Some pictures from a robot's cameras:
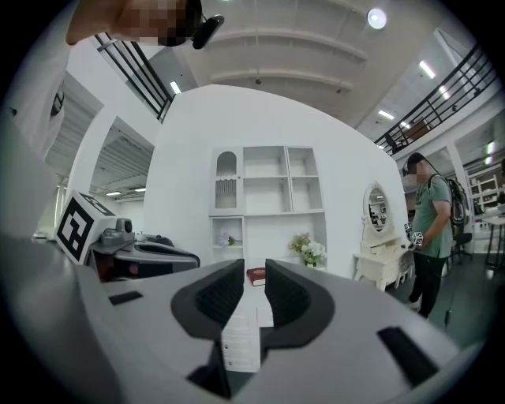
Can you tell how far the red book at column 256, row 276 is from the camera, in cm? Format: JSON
{"value_cm": 80.2}
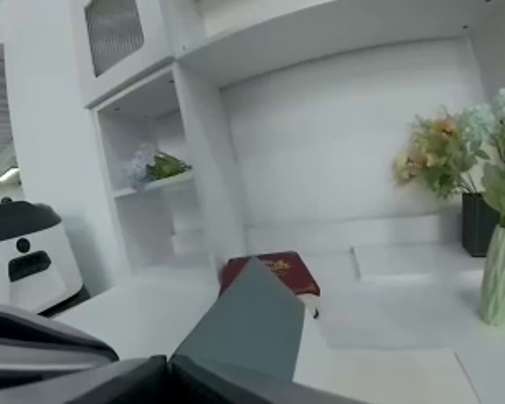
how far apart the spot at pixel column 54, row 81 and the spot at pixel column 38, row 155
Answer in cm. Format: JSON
{"value_cm": 43.7}
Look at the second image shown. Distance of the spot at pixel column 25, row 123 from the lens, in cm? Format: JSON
{"value_cm": 107.1}
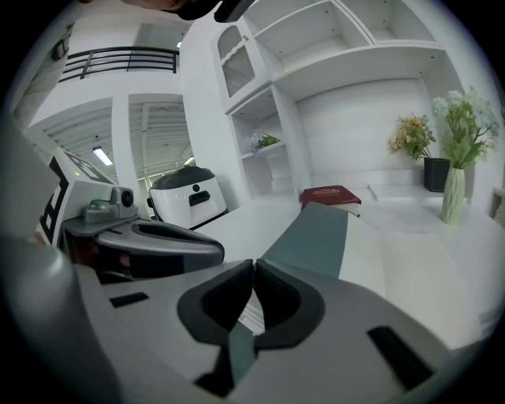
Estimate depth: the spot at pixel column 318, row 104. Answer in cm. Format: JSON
{"value_cm": 47.0}
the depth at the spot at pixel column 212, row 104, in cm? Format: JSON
{"value_cm": 93.9}
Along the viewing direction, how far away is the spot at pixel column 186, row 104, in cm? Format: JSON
{"value_cm": 129.0}
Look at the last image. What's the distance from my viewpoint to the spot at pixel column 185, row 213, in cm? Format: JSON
{"value_cm": 75.3}
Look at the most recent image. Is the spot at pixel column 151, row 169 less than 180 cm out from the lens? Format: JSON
{"value": false}
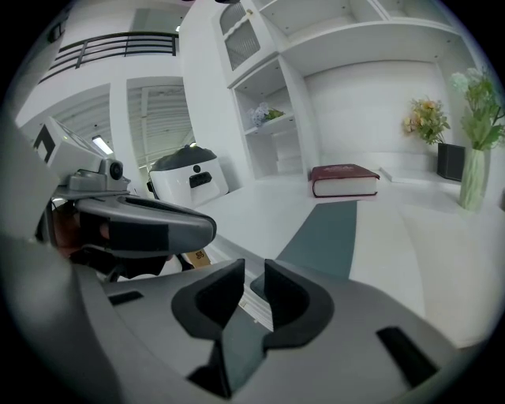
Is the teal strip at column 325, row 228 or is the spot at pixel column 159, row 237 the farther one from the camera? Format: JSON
{"value": "teal strip at column 325, row 228"}
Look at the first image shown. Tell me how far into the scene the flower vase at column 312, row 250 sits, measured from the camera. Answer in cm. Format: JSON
{"value_cm": 71.3}
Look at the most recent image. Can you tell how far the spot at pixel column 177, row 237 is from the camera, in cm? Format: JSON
{"value_cm": 7.4}
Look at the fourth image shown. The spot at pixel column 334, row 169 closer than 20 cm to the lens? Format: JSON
{"value": false}
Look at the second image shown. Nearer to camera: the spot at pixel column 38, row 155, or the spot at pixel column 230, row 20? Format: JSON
{"value": "spot at pixel column 230, row 20"}
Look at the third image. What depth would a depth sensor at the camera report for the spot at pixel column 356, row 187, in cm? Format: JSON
{"value_cm": 48.3}
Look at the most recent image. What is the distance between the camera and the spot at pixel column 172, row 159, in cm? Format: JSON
{"value_cm": 65.7}
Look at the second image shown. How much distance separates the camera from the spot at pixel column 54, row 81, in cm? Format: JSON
{"value_cm": 94.2}
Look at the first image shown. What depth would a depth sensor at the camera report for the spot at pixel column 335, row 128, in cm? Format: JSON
{"value_cm": 140.1}
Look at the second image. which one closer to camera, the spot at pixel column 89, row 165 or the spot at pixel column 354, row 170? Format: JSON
{"value": "spot at pixel column 354, row 170"}
